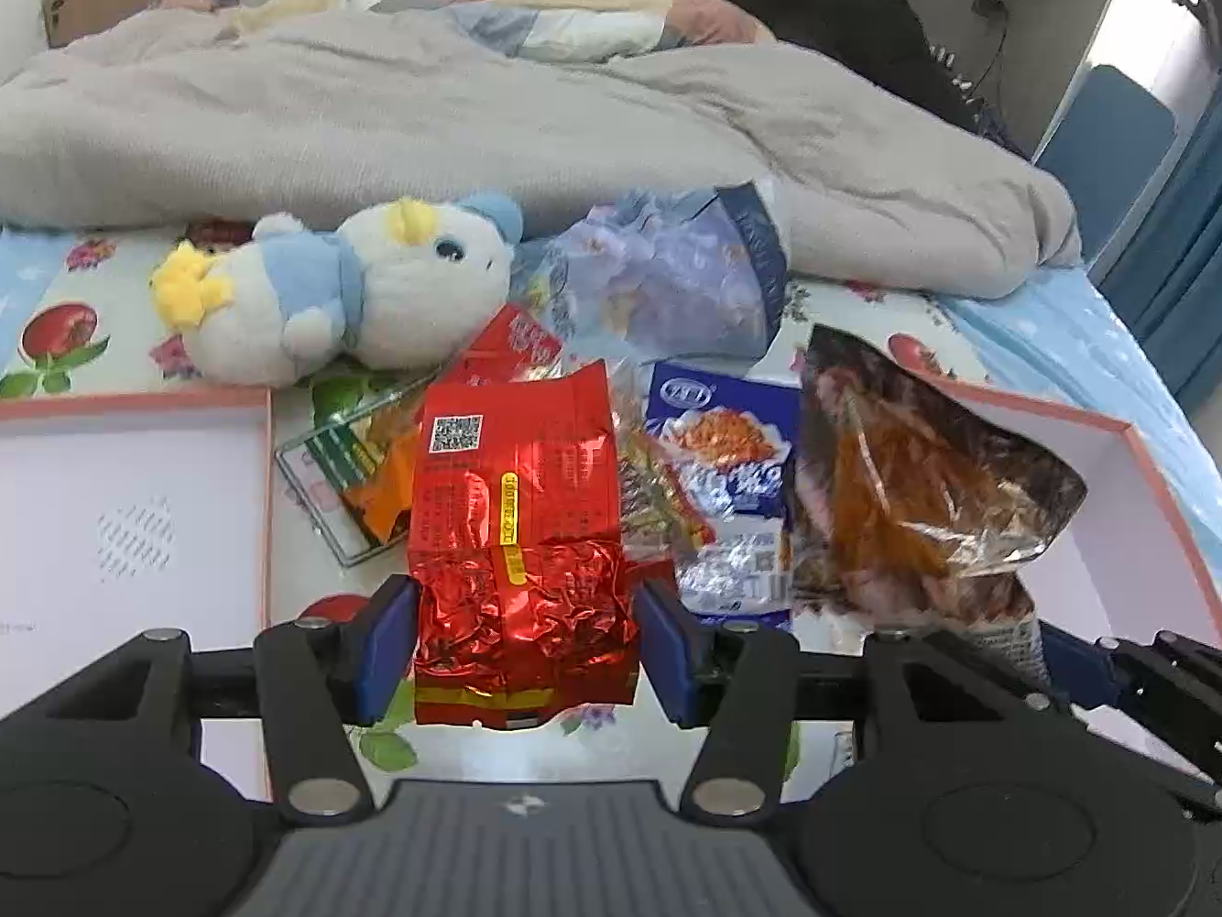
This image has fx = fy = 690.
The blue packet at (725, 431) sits 44.4 centimeters from the camera.
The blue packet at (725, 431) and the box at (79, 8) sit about 170.3 centimeters from each other.
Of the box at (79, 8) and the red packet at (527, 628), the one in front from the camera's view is the red packet.
